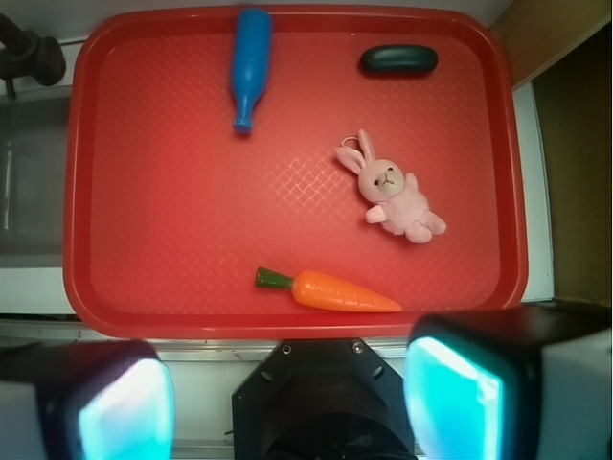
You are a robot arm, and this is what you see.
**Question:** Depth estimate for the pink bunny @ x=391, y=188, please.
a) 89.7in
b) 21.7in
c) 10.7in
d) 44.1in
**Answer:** c) 10.7in

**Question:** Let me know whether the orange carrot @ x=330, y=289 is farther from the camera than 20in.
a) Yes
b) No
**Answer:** b) No

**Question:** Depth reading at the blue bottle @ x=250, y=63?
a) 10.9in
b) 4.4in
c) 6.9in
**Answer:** a) 10.9in

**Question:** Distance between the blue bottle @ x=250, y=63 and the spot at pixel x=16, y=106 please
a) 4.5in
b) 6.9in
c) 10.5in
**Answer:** c) 10.5in

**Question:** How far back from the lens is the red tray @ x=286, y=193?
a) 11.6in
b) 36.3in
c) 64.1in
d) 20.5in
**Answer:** a) 11.6in

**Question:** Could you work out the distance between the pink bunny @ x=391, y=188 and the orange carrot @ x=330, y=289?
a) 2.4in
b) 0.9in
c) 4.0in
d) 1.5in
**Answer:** c) 4.0in

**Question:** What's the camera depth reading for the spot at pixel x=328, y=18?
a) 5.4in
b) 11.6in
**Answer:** b) 11.6in

